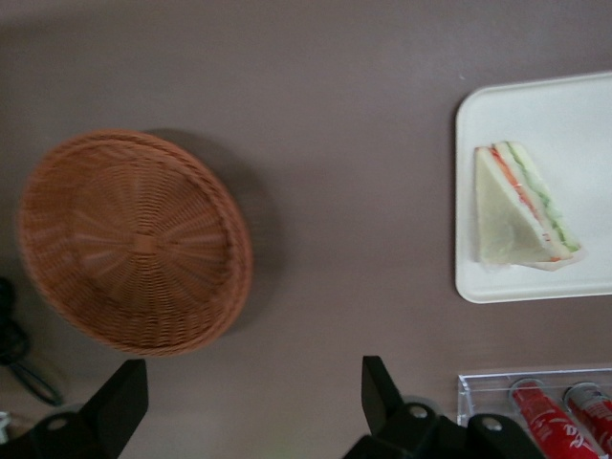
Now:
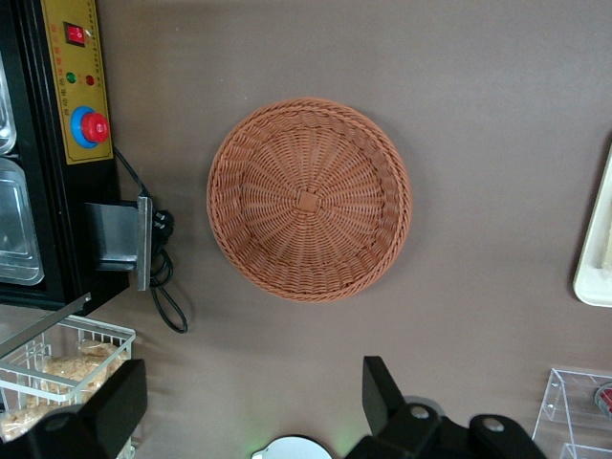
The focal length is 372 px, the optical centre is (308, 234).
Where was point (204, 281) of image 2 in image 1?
[66, 346]
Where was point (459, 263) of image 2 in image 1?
[331, 281]
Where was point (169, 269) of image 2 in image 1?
[24, 340]
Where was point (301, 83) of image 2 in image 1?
[104, 111]
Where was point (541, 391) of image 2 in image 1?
[454, 401]
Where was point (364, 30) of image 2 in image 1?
[155, 39]
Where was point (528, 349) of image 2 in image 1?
[428, 360]
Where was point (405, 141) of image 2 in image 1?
[236, 157]
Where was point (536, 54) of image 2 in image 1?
[351, 36]
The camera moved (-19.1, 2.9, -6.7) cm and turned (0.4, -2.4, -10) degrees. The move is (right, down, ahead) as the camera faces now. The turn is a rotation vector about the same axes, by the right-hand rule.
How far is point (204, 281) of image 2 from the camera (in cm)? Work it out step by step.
Match in image 1: (66, 346)
Lens distortion: small
Corrected for the turn = (66, 346) rotated by (-0.4, 2.4, 10) degrees = (72, 304)
Disparity in x = 72 - 204 = -132 px
Pixels from centre = 72 - 308 = -236 px
Depth = (focal length * move right - pixels from centre * move ahead) / disparity = (372 * (-19.1) - (-236) * (-6.7)) / (-132) = (-7105.2 - 1581.2) / (-132) = -8686.4 / (-132) = 65.8 cm
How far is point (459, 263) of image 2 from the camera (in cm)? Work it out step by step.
Match in image 1: (331, 281)
Lens distortion: small
Corrected for the turn = (331, 281) rotated by (-0.4, 2.4, 10) degrees = (338, 288)
Disparity in x = 338 - 459 = -121 px
Pixels from centre = 338 - 308 = 30 px
Depth = (focal length * move right - pixels from centre * move ahead) / disparity = (372 * (-19.1) - 30 * (-6.7)) / (-121) = (-7105.2 - (-201)) / (-121) = -6904.2 / (-121) = 57.1 cm
